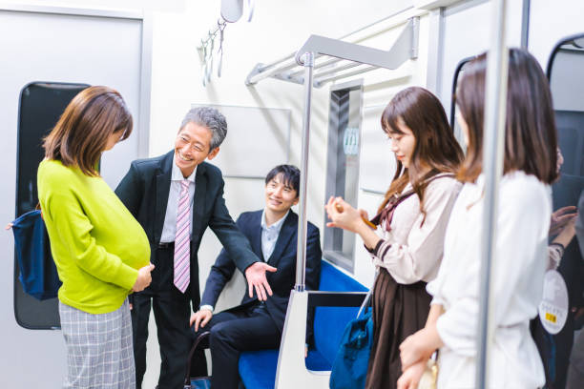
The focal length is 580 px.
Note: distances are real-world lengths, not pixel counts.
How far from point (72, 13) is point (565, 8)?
269cm

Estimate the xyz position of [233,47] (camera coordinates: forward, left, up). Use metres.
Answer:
(3.46, 0.35, 0.87)

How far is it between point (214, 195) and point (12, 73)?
142 cm

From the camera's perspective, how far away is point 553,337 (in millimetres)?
1618

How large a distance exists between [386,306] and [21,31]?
2.72 meters

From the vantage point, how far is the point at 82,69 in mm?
3396

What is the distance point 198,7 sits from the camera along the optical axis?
11.1 feet

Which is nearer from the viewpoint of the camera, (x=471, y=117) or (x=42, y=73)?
(x=471, y=117)

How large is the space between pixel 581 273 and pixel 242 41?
248cm

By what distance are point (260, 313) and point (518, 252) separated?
2.14m

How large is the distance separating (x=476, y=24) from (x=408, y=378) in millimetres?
1333

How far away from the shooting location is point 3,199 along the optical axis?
3367mm

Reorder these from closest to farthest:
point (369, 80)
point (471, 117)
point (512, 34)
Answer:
point (471, 117) → point (512, 34) → point (369, 80)

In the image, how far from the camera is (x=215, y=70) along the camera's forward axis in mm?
3455

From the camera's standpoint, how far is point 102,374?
220 centimetres

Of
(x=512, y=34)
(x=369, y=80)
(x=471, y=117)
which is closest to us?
(x=471, y=117)

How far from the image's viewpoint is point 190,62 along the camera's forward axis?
342 centimetres

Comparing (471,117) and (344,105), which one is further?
(344,105)

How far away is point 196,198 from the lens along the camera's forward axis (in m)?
2.91

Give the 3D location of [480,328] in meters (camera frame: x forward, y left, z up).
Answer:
(1.01, -0.33, -0.23)

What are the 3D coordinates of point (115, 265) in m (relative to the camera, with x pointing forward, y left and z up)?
(2.12, 0.64, -0.26)

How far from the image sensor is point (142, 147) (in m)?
3.42

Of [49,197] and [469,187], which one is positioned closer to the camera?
[469,187]
